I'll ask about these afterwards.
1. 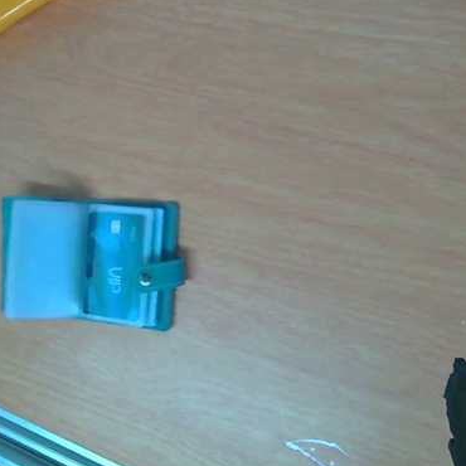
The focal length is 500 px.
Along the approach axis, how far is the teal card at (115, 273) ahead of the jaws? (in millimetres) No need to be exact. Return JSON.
{"answer_mm": 271}
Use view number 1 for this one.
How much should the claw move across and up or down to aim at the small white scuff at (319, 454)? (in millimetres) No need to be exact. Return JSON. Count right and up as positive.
{"right_mm": 76, "up_mm": -250}
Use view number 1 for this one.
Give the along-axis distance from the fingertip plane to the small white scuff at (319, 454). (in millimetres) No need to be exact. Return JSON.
{"answer_mm": 182}
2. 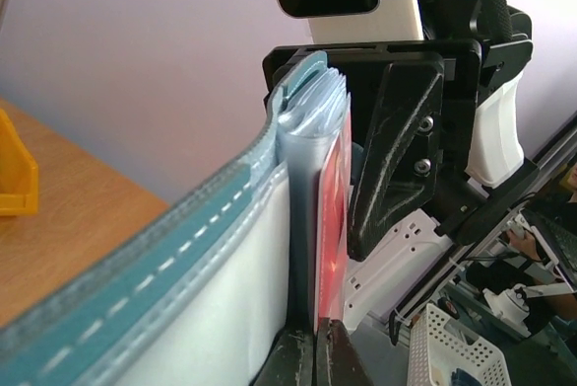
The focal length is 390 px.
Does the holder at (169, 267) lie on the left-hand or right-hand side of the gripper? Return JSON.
{"answer": "left"}
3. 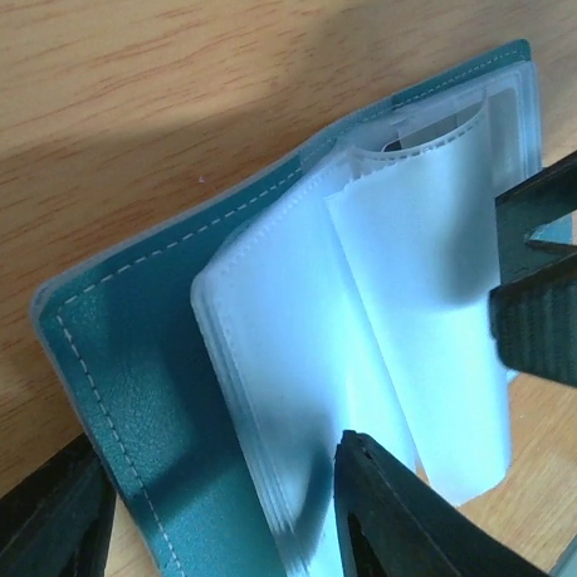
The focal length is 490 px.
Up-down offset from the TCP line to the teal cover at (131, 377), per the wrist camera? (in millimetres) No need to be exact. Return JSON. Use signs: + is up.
{"up_mm": 27}
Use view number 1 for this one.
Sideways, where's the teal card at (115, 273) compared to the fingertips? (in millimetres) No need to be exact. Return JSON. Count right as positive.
{"right_mm": -84}
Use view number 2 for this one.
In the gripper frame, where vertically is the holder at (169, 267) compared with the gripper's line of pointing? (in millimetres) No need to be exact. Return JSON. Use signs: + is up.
{"up_mm": 41}
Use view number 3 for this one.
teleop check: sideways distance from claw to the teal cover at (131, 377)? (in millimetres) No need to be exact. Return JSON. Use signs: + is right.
{"right_mm": -14}
